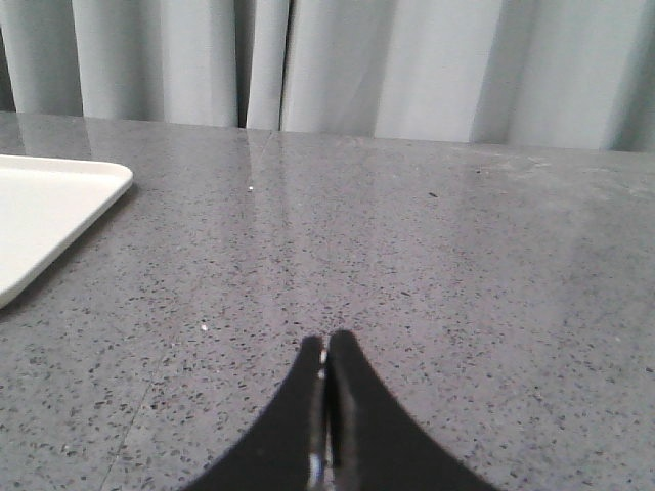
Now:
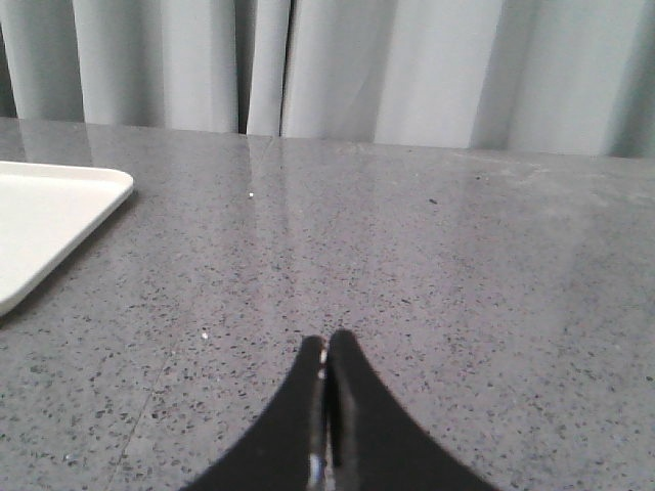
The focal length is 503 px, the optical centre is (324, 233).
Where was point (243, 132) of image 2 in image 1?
[242, 126]
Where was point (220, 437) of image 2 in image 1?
[219, 427]
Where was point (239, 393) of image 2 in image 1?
[239, 384]
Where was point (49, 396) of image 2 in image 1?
[48, 387]
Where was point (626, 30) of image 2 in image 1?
[627, 23]
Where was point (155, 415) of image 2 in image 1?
[154, 406]
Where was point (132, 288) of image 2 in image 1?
[131, 281]
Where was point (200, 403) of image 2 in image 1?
[199, 394]
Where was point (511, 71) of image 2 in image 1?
[511, 64]
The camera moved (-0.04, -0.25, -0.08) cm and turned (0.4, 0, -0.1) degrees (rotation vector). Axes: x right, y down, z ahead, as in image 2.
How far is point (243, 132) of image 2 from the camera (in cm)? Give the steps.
Same point in image 1: (242, 126)
Lens distortion: small
With the camera's turn undone = (242, 126) rotated by (-0.4, 0, 0.1) degrees = (242, 130)
Disparity in y = 130 - 132 = -2 px, too small to triangulate
Depth by eye ≈ 63.7 cm
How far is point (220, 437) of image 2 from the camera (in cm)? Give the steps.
Same point in image 1: (219, 427)
Lens distortion: small
With the camera's turn undone = (219, 427) rotated by (-0.4, 0, 0.1) degrees = (218, 431)
Disparity in y = 431 - 437 = -6 px, too small to triangulate
Depth by eye ≈ 20.4 cm
